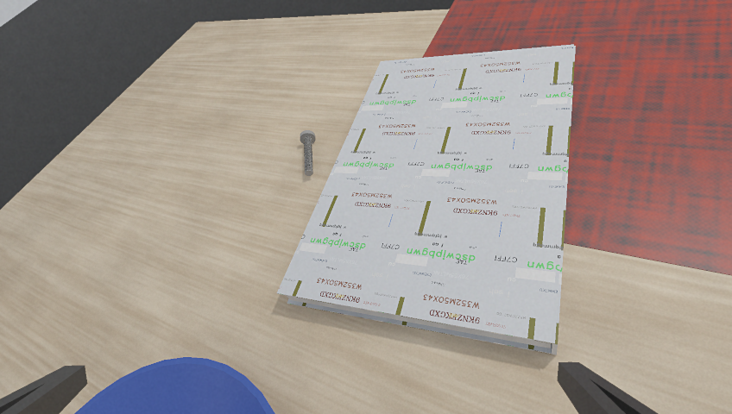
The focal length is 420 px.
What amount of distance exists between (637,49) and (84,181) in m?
0.450

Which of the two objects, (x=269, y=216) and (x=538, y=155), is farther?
(x=269, y=216)

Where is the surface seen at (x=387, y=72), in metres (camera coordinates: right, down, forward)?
(0.016, -0.101, 0.316)

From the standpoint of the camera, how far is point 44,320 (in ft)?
0.940

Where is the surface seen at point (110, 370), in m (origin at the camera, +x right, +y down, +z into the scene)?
(-0.148, 0.095, 0.244)

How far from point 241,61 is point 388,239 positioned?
0.300 m

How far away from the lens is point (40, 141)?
191.2 cm

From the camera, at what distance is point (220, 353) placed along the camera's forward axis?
0.750 ft

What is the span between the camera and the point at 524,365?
0.179m

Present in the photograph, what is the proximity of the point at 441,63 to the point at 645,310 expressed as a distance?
0.665 ft

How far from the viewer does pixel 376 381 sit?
194mm

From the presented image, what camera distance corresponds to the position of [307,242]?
239mm

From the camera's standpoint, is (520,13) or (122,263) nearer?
(122,263)

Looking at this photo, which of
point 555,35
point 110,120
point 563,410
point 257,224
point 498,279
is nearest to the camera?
point 563,410

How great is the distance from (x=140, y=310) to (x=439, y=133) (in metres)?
0.218

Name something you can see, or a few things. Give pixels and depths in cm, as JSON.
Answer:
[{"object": "bolt", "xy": [307, 141], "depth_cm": 30.4}, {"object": "book", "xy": [449, 200], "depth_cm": 22.7}]

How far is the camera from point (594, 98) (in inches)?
10.10

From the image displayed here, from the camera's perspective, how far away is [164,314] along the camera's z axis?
0.257 metres
